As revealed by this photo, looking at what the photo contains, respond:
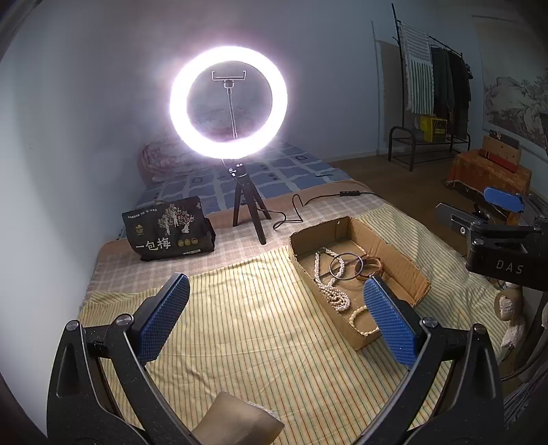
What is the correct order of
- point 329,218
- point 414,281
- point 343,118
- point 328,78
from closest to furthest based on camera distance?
point 414,281, point 329,218, point 328,78, point 343,118

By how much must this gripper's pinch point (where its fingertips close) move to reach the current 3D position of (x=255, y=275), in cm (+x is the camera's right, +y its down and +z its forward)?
(-4.0, 9.2, 30.9)

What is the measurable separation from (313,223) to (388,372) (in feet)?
1.413

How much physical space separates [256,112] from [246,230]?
318mm

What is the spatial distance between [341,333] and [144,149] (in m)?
1.230

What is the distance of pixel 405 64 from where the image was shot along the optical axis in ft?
4.181

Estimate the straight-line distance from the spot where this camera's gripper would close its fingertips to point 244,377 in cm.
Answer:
24.9

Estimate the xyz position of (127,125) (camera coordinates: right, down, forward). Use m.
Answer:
(-0.828, -0.513, 0.904)

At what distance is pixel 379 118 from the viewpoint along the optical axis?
192.5cm

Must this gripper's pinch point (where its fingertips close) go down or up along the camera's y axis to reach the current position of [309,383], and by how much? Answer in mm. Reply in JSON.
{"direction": "down", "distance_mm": 210}

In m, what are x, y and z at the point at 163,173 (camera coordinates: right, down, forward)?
(-0.652, -0.252, 1.112)

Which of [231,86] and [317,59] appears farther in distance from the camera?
[317,59]

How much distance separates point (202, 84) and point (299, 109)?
1530 millimetres

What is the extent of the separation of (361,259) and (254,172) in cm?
77.7

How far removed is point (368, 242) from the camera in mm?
432

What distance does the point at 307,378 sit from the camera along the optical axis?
240 mm

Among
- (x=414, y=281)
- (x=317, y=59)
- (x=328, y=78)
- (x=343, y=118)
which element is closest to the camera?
(x=414, y=281)

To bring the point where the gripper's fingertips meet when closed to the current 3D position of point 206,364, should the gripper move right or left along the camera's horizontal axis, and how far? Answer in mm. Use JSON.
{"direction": "left", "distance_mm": 111}

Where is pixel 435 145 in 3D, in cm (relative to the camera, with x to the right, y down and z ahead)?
(216.1, -93.7, 211.5)

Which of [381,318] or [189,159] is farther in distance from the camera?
[189,159]

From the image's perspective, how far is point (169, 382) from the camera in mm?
234

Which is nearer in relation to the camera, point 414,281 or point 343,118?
point 414,281

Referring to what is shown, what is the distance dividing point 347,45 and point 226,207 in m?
1.960

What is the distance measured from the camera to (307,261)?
44.7 cm

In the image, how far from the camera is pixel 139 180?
3.358ft

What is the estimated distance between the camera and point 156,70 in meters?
1.121

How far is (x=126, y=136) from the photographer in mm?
887
